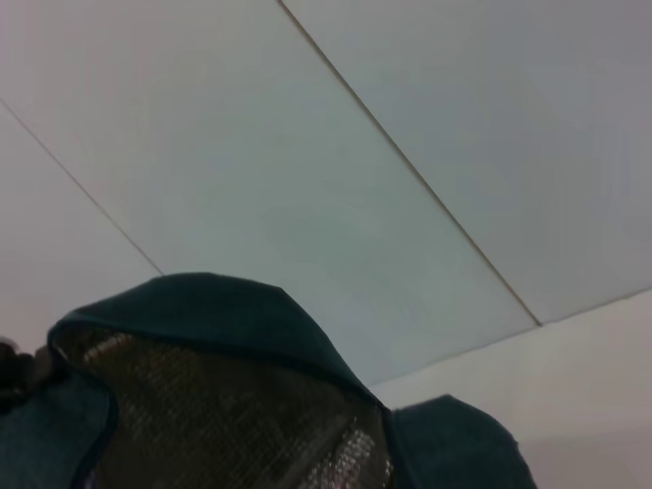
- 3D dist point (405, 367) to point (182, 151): 31 cm
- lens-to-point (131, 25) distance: 53 cm
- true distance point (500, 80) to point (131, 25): 31 cm
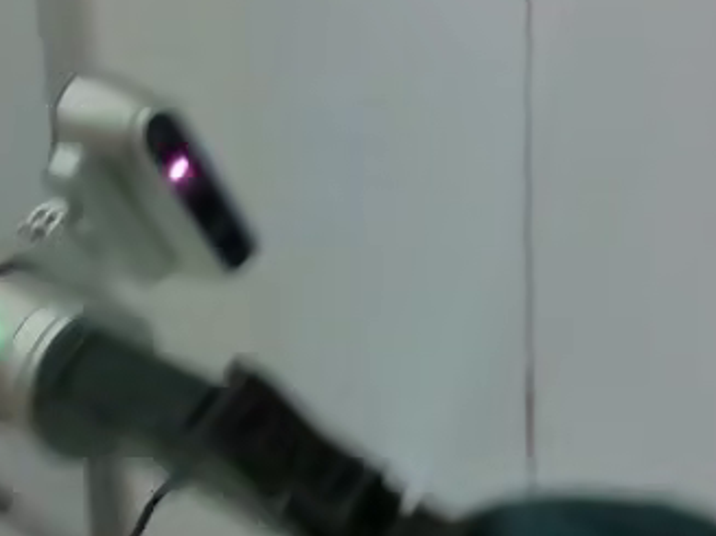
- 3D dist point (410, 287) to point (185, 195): 28 cm
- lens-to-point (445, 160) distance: 75 cm
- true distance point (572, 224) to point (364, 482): 31 cm
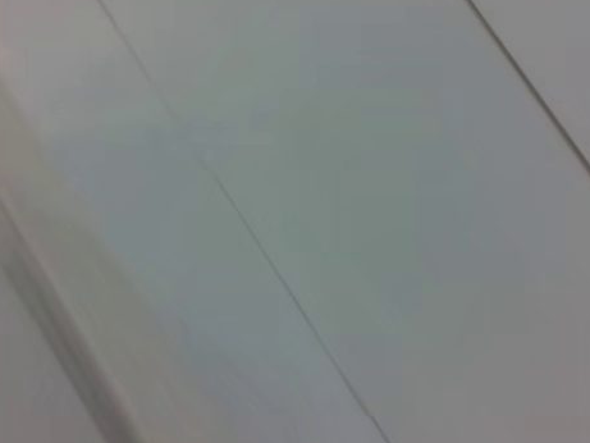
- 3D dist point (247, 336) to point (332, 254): 21 cm
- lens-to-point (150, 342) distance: 106 cm
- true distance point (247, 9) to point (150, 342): 57 cm
